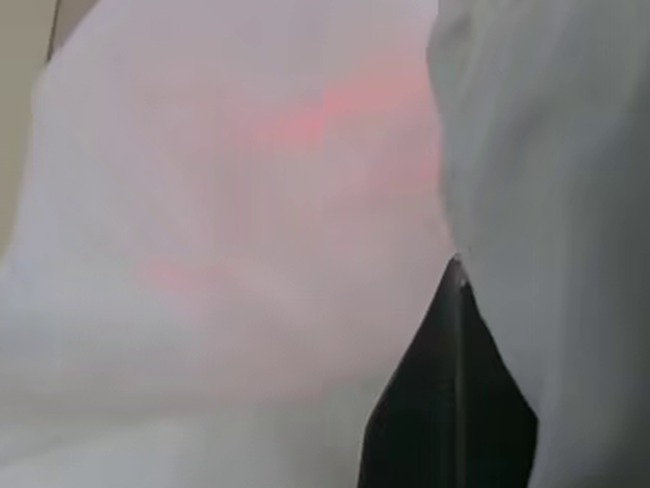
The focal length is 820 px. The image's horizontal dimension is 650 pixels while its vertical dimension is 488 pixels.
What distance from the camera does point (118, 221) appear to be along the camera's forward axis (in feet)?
0.547

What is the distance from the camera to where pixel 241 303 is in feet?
0.477

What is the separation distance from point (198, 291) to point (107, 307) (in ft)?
0.064

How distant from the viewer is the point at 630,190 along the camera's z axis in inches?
2.64

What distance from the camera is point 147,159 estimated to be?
16.9 cm

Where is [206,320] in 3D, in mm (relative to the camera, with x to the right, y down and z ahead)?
(-20, 13, 148)

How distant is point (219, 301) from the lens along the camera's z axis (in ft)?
0.486

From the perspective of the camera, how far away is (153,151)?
169 mm

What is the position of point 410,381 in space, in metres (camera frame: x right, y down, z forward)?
(0.008, 0.012, 0.072)

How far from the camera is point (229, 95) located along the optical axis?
0.163 metres

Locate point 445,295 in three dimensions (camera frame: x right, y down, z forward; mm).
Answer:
(12, 5, 78)

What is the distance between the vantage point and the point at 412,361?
7.3cm

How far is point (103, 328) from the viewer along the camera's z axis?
0.157 meters
